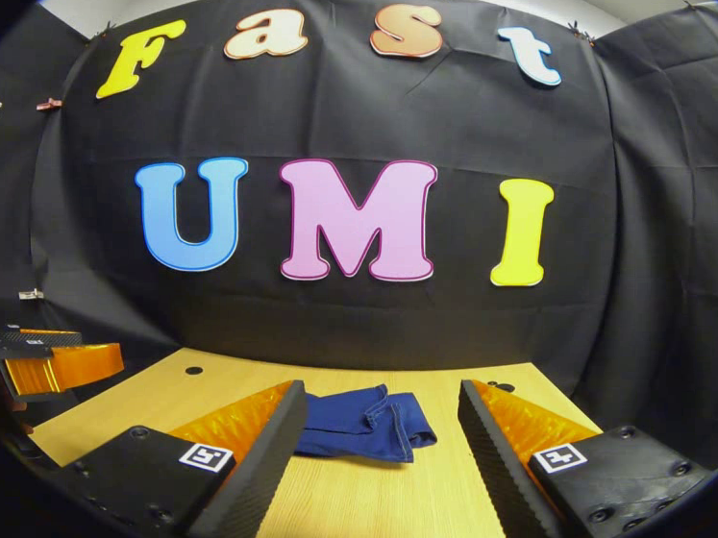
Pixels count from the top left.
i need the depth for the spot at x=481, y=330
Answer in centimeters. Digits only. 74.8
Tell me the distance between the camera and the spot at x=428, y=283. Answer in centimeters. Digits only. 72.1
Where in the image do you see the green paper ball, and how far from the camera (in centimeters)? Not found.
